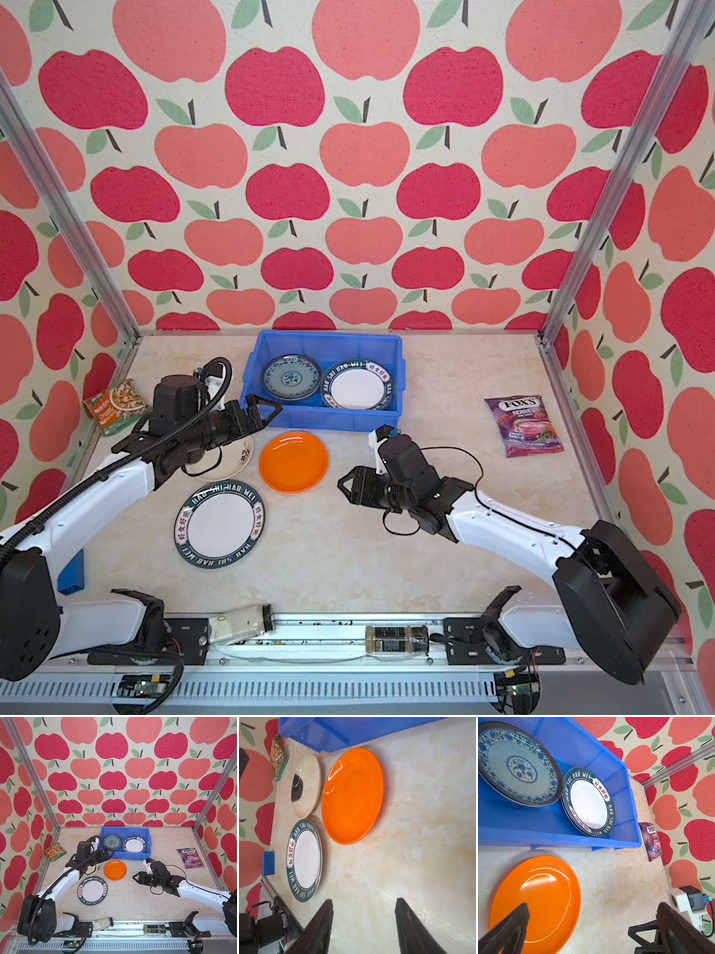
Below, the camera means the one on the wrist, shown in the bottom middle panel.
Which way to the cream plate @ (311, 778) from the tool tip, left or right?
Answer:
left
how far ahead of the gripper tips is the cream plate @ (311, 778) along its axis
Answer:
0.298m
